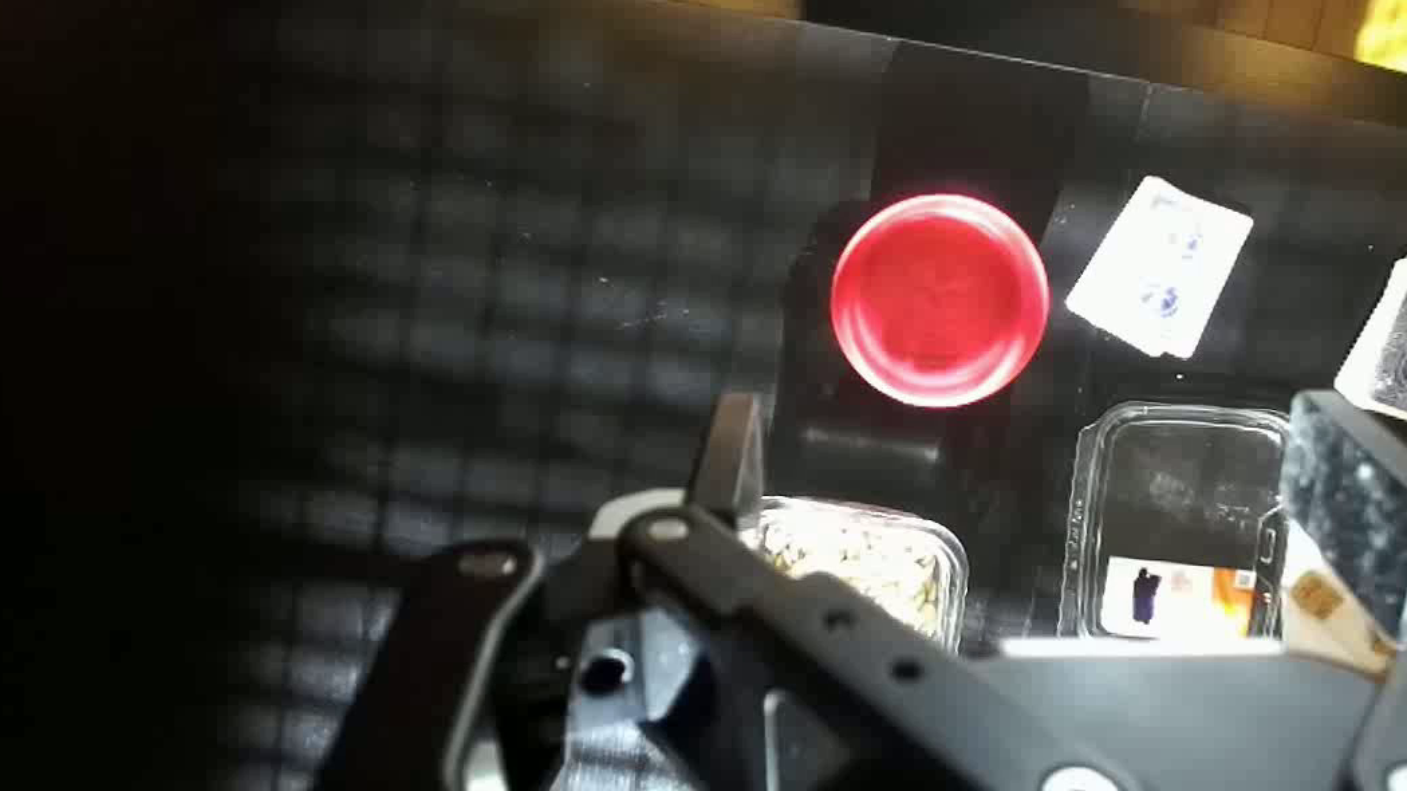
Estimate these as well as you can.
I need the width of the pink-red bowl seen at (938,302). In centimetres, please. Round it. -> Somewhere near 13 centimetres.
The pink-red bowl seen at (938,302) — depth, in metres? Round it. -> It's 0.60 metres away.
